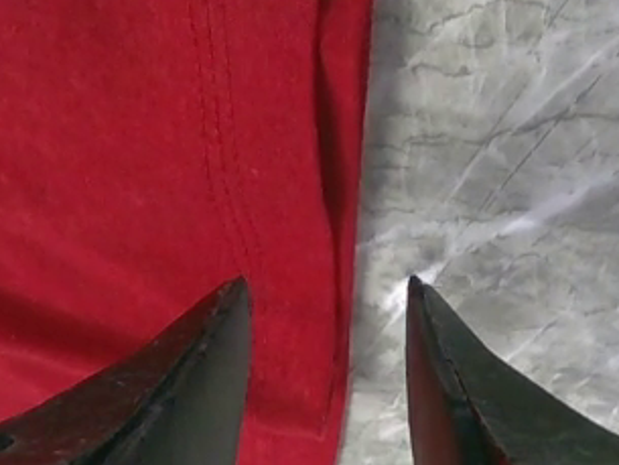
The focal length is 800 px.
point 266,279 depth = 18.6 cm
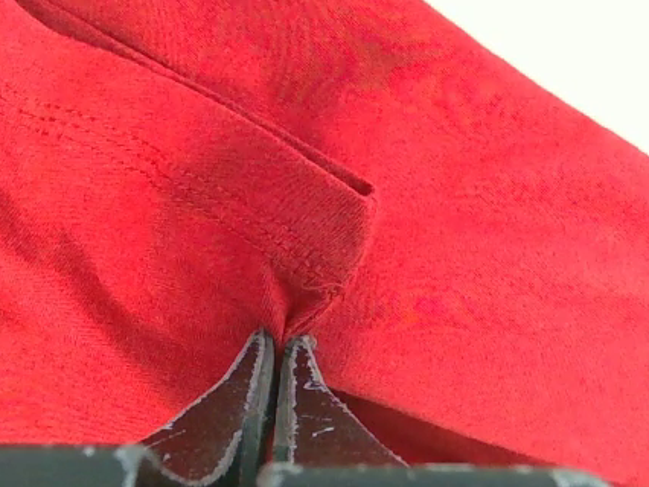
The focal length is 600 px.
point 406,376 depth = 16.8 cm
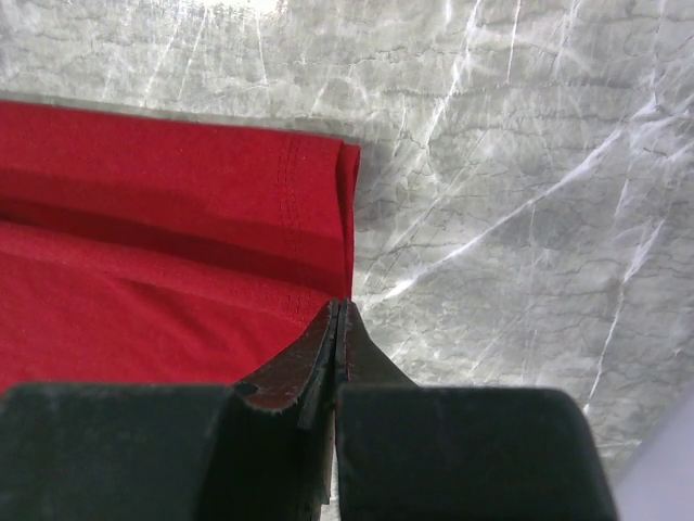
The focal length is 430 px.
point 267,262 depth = 20.4 cm
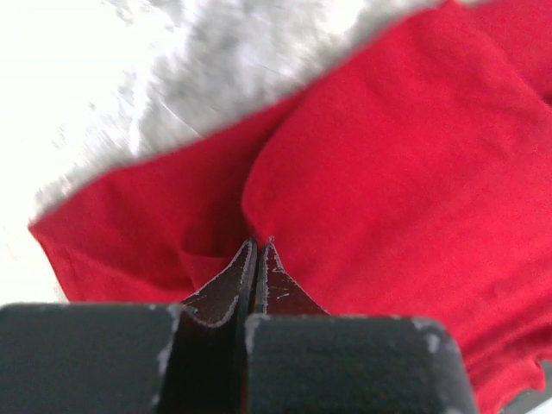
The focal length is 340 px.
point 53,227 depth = 14.7 cm
